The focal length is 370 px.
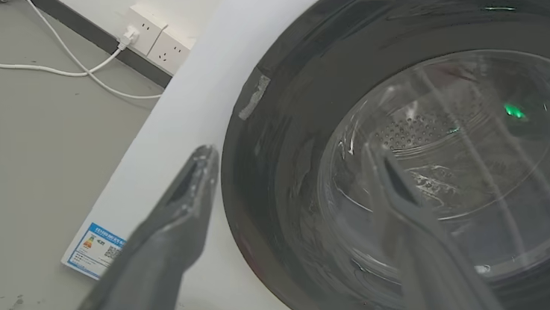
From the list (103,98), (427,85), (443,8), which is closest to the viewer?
(443,8)

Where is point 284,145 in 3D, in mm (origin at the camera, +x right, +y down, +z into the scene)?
(10, -10, 362)

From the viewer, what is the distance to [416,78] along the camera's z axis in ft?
1.131

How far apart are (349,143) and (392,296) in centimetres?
21.1

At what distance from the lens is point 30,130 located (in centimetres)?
75.4

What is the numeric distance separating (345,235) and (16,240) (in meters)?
0.513

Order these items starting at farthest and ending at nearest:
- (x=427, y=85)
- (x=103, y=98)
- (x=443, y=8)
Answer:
(x=103, y=98) → (x=427, y=85) → (x=443, y=8)

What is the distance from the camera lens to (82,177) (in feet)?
2.447

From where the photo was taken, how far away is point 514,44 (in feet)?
0.941

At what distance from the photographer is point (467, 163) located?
429 mm

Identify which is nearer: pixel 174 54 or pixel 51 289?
pixel 51 289

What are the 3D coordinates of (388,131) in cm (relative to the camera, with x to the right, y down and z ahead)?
(13.0, -2.7, 41.0)

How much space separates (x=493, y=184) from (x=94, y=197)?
2.242 feet

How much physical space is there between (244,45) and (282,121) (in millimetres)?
78

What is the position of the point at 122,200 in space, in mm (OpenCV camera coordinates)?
(-192, 57, 479)

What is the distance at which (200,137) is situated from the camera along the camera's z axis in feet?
1.310

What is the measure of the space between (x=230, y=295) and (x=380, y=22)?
0.451m

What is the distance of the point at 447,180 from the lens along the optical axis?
1.466 ft

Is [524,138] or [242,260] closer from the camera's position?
[524,138]

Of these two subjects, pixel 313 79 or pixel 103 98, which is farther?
pixel 103 98

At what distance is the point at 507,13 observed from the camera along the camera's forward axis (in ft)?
0.879

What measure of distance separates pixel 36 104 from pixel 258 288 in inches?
24.65

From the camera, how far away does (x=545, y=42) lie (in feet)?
0.919
